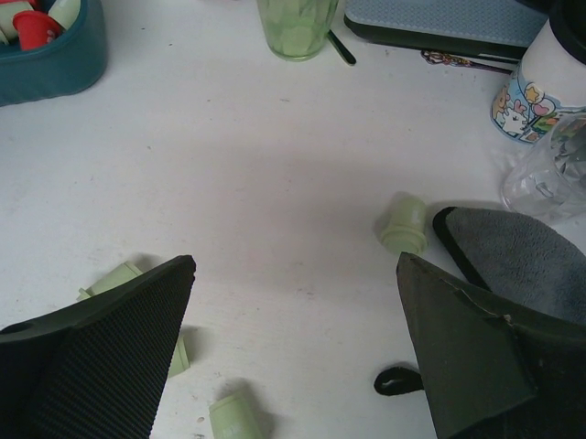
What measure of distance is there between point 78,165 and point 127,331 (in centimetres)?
27.8

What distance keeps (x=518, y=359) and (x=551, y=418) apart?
0.40 inches

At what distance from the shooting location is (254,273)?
28.8 cm

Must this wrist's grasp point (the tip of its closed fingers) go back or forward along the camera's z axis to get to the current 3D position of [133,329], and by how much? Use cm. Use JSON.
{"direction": "back", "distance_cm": 5.1}

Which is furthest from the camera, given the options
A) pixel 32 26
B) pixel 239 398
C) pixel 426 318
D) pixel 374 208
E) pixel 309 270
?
pixel 32 26

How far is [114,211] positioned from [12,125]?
0.455 ft

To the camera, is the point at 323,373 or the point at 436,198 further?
the point at 436,198

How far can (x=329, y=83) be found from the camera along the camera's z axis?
35.7cm

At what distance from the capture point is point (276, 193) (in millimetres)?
313

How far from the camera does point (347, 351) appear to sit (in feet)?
0.884

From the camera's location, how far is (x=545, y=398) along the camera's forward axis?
0.201ft

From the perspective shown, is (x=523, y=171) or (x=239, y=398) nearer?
(x=239, y=398)

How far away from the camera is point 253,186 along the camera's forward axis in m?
0.315

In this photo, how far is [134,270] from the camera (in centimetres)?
25.7

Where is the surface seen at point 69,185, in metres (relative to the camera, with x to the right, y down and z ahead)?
(-0.197, -0.032, 0.310)

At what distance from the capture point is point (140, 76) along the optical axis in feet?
1.159

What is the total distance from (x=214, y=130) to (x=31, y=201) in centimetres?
16.8

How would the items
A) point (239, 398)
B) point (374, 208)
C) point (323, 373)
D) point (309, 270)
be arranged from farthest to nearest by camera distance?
point (374, 208)
point (309, 270)
point (323, 373)
point (239, 398)

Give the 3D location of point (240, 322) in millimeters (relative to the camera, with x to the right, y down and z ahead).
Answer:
(-42, 77, 275)

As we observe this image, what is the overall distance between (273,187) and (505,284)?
191 mm

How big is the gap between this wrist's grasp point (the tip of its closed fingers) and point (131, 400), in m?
0.072

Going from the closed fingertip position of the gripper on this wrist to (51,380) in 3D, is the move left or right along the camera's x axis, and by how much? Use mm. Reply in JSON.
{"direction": "left", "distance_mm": 40}

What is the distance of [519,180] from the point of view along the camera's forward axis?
0.284m

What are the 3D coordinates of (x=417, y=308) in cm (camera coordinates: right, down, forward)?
(4.2, 3.0, 12.5)

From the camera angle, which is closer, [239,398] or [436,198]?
[239,398]

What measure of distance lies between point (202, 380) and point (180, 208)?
13.7cm

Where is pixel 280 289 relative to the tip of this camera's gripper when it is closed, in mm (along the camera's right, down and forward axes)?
(-6, 36, 135)
